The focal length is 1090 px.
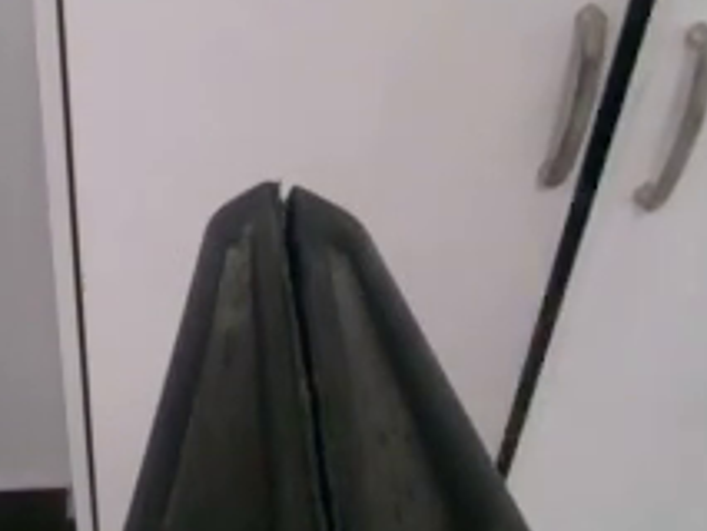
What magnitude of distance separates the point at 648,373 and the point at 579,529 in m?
0.13

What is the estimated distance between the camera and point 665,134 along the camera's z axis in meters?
0.48

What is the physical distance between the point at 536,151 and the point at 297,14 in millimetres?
122

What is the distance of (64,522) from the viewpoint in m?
0.89

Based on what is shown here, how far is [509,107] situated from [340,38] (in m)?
0.08

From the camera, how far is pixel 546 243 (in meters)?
0.50

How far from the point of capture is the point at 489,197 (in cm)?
47.4

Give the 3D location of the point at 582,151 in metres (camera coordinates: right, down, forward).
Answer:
(0.094, -0.048, 0.478)

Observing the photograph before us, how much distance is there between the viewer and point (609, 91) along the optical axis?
1.517ft

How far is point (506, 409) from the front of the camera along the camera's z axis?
0.56m

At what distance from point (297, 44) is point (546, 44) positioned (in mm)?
98

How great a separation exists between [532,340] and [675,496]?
0.577 ft

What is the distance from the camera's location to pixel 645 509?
2.138ft

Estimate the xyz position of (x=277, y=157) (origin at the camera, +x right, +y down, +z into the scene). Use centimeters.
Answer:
(-3.3, -4.4, 44.0)

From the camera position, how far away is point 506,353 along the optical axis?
53.4 centimetres

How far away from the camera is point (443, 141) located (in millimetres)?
451

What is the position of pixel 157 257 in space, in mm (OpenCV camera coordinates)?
(-86, -3, 462)
